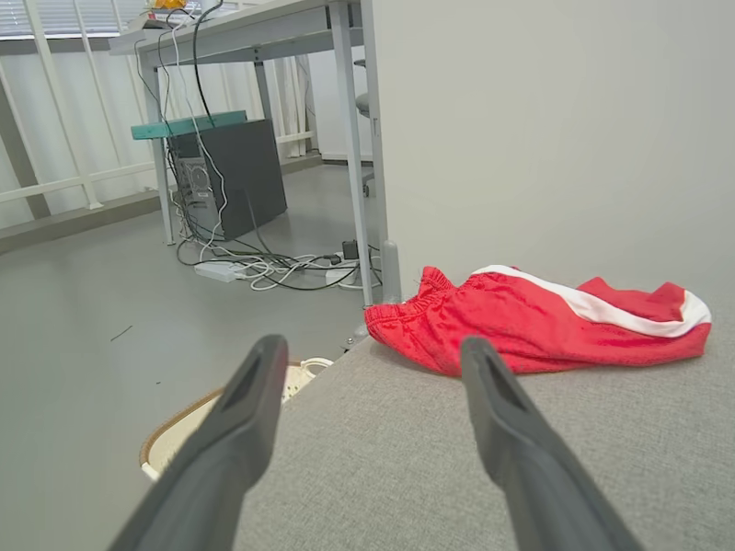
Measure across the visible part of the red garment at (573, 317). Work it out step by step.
Actual size ≈ 26.8 cm
Edge pixels: (367, 323), (709, 314)
Apparent size = √((709 - 367)² + (323 - 314)²) = 342 px
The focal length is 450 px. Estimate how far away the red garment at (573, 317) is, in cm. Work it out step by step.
Depth = focal length × actual size / apparent size = 450 × 26.8 / 342 = 35.3 cm
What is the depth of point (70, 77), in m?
2.292
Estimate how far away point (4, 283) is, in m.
1.988
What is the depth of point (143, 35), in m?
1.474
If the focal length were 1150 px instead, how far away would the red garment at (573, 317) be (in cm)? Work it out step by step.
Depth = focal length × actual size / apparent size = 1150 × 26.8 / 342 = 90.1 cm
